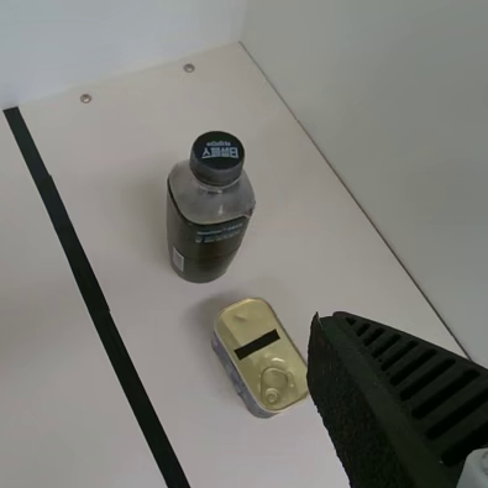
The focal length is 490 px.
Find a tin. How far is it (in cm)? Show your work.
Pixel: (242, 325)
Opposite edges: (230, 306), (289, 407)
Span in pixels = sqrt((289 - 230)^2 + (407 - 306)^2) = 117 px
Real span ≈ 10.0 cm
Distance from the camera = focal length * real span / span in pixels = 490 * 10.0 / 117 = 41.9 cm
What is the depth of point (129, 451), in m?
0.424
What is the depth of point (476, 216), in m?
0.411
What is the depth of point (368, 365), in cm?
9.1
